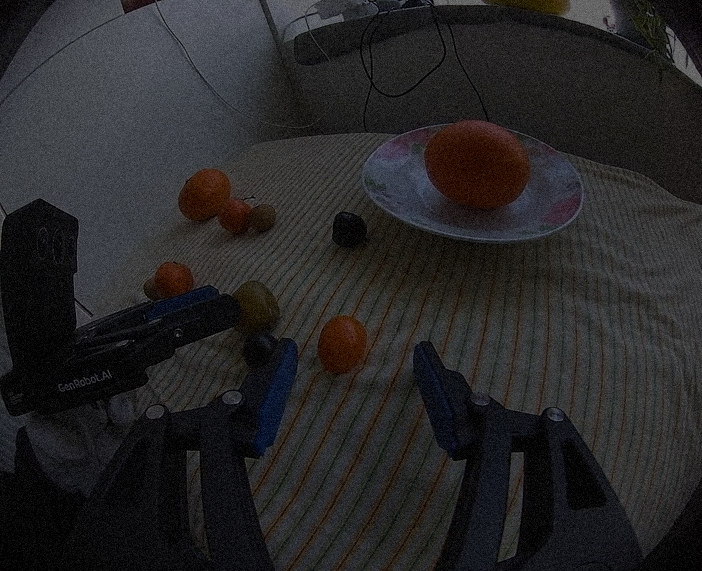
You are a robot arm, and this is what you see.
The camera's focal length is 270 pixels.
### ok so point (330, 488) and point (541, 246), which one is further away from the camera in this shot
point (541, 246)

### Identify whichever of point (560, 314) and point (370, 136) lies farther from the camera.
point (370, 136)

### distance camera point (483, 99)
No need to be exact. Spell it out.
three hundred fifty-nine millimetres

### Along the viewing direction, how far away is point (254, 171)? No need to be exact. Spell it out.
three hundred fifty-eight millimetres

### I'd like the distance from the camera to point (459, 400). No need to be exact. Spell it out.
seventy-five millimetres

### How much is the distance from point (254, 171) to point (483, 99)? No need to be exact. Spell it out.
four hundred six millimetres

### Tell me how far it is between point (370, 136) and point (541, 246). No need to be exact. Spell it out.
two hundred sixty-six millimetres

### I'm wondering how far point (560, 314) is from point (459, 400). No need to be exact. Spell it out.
ninety-seven millimetres

